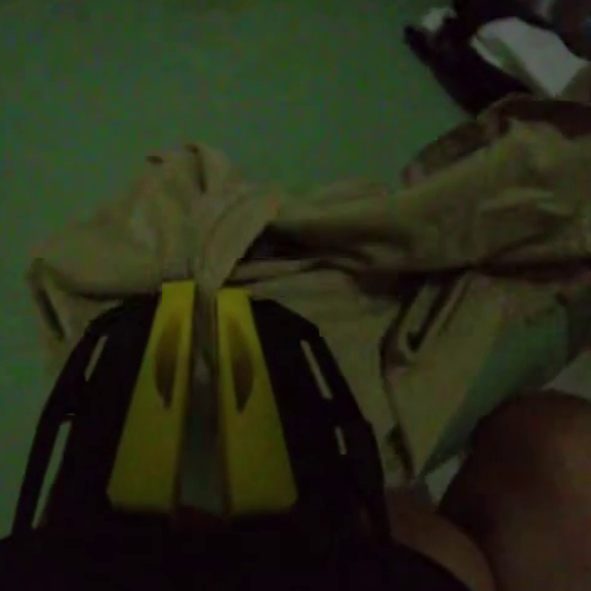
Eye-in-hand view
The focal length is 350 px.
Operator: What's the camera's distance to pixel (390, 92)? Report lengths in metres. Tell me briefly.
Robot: The z-distance from the camera to pixel (390, 92) is 0.511 m.
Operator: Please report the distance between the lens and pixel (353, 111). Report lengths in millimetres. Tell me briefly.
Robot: From the lens, pixel (353, 111) is about 473 mm away.
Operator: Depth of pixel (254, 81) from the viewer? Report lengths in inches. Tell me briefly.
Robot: The distance between the lens and pixel (254, 81) is 18.4 in.
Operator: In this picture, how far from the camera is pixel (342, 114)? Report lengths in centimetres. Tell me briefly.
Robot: From where the picture was taken, pixel (342, 114) is about 46.5 cm away.
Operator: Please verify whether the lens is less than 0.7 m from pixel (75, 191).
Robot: Yep.
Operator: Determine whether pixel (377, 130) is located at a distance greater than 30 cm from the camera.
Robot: Yep.
